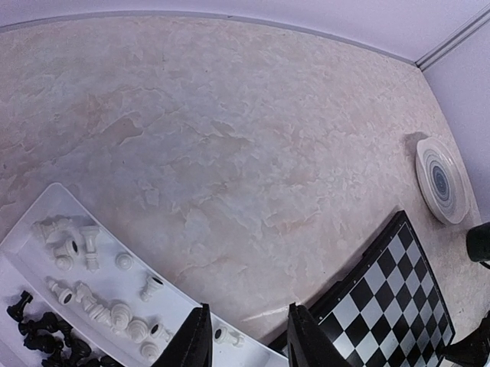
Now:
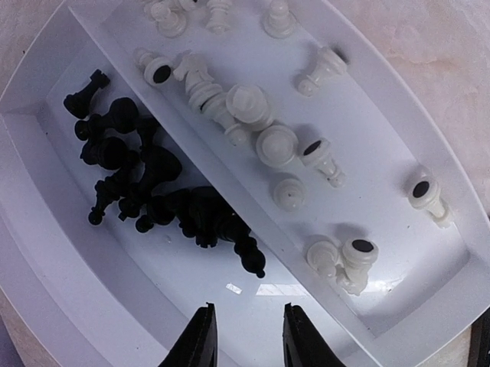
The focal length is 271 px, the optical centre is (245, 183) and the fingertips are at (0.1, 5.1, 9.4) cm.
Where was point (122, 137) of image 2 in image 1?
[52, 334]
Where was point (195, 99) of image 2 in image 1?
[92, 315]
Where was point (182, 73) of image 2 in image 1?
[79, 298]
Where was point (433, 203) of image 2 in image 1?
[226, 339]
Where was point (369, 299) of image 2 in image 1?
out of view
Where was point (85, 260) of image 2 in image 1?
out of view
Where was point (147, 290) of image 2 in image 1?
out of view
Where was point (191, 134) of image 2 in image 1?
[93, 332]
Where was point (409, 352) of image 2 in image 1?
out of view
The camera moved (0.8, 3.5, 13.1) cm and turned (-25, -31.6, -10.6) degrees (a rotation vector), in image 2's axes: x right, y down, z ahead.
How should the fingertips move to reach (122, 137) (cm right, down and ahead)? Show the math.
Same point in image 1: (52, 334)
Lens distortion: too large to triangulate
Depth by eye: about 13.7 cm
Right of the camera: about -6.8 cm
Down from the camera: about -2.6 cm
From the fingertips = (right, down, depth) - fingertips = (-6.8, -2.6, 13.7) - (0.1, 5.1, 9.4) = (-6.9, -7.7, 4.3) cm
Would closing now pinch that exact spot? no
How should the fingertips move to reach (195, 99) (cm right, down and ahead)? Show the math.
Same point in image 1: (92, 315)
Lens distortion: too large to triangulate
Depth by eye: about 11.8 cm
Right of the camera: about -2.3 cm
Down from the camera: about -3.8 cm
From the fingertips = (right, down, depth) - fingertips = (-2.3, -3.8, 11.8) - (0.1, 5.1, 9.4) = (-2.4, -8.9, 2.4) cm
Would closing now pinch that exact spot? no
